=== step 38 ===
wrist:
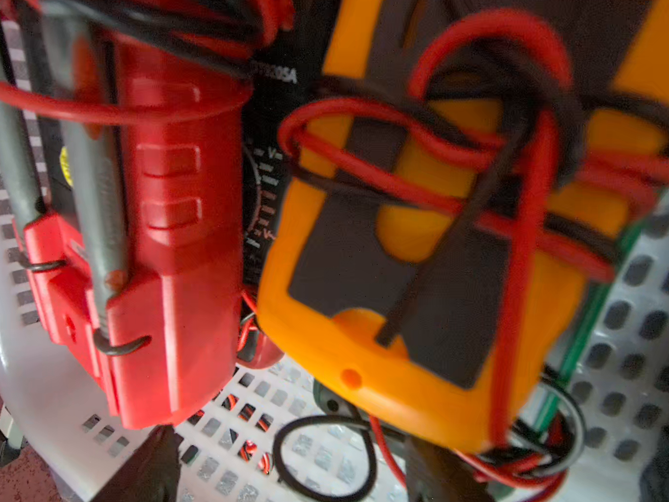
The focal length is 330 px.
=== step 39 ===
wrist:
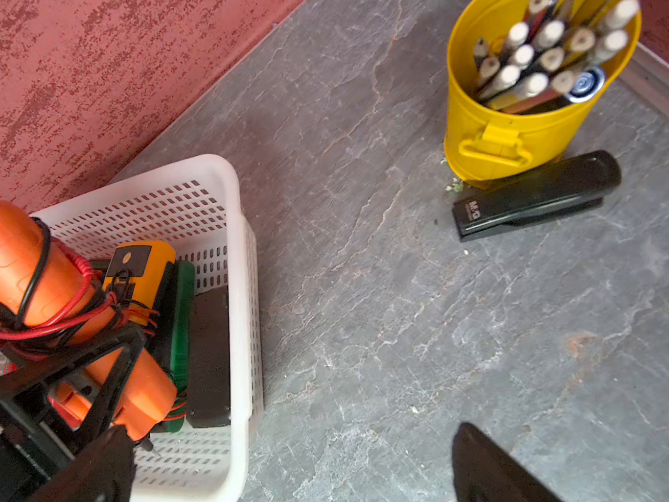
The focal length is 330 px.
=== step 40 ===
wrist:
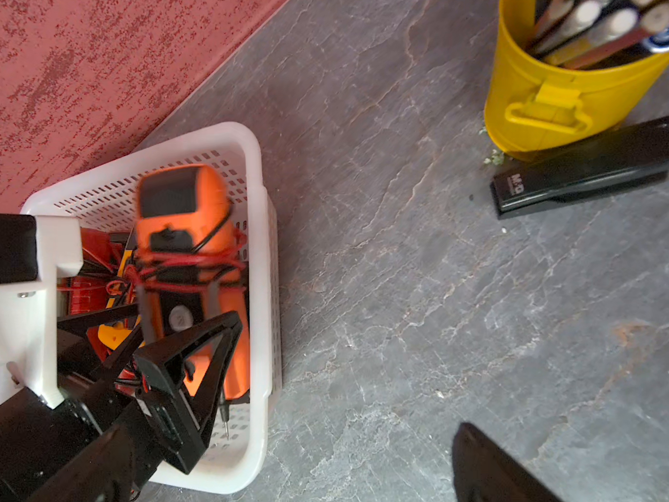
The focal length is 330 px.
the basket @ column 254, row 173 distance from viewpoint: 25.0 cm.
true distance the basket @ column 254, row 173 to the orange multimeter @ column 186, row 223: 6.3 cm.
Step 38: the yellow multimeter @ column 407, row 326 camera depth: 7.1 cm.
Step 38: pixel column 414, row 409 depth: 7.3 cm.
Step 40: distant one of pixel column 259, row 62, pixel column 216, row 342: Pixel column 259, row 62.
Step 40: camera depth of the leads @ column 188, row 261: 22.6 cm.
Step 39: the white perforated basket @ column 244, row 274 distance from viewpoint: 24.4 cm.
